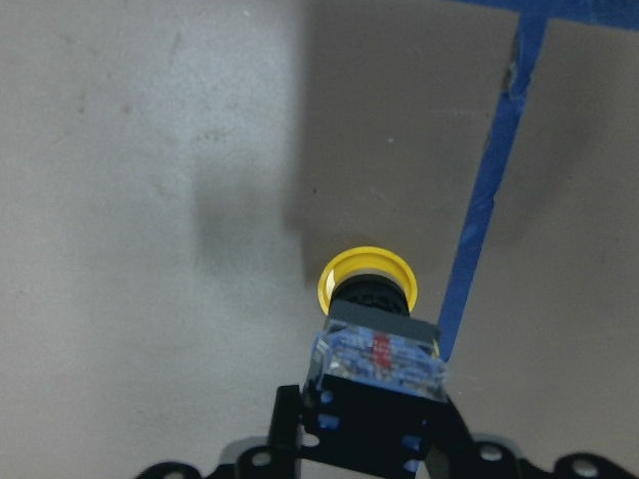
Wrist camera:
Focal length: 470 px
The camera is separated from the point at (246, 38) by 15.6 cm.
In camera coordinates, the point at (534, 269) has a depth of 19.7 cm.
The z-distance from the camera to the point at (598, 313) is 20.8 cm.
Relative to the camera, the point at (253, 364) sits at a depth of 20.6 cm.
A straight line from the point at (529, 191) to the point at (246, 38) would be 11.9 cm long.
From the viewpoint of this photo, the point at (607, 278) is 20.1 cm away.
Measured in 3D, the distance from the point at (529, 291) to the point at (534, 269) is 1.0 cm.
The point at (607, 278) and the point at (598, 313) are 1.7 cm apart.
